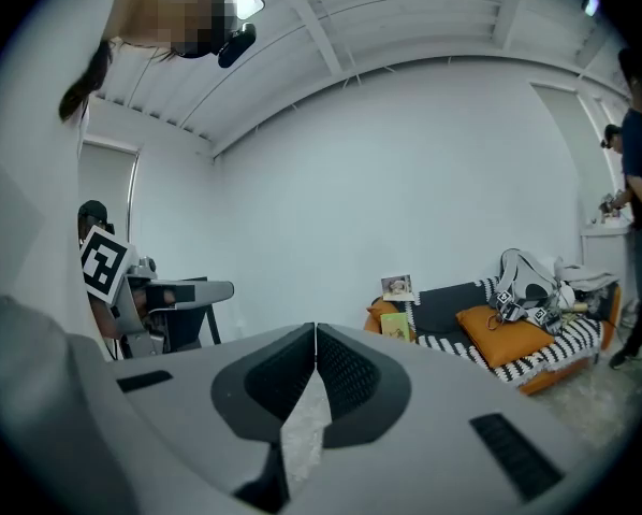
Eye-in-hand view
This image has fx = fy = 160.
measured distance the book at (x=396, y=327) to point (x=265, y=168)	1.92 meters
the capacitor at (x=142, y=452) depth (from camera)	no capacitor visible
